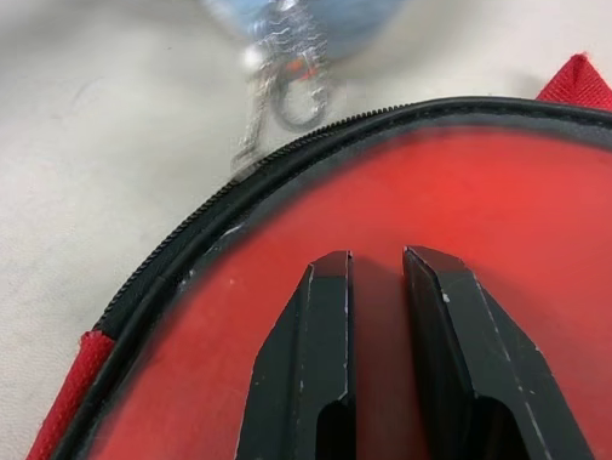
camera-to-spot at (330, 412) distance (centimeters):
6.1
3D dist the spot at (213, 270) to the spot at (486, 447) (centimeters):
6.2
camera depth of the spot at (213, 270) (centimeters):
10.3
more distant: the spot at (504, 29) or the spot at (486, 447):
spot at (504, 29)
